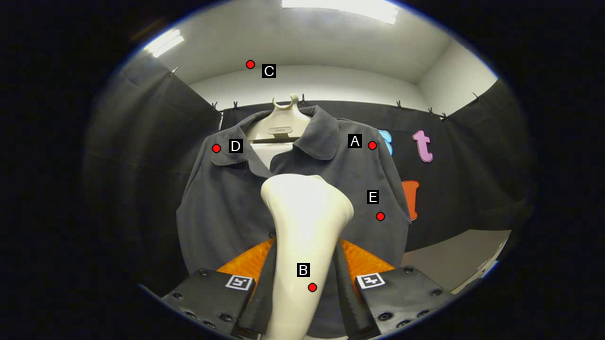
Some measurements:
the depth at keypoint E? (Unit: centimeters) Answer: 23.9 cm
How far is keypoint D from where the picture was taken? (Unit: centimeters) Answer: 29.5 cm
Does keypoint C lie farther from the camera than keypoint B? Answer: Yes
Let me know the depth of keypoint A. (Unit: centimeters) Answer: 29.0 cm
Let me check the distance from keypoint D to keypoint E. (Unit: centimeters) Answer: 36.4 cm
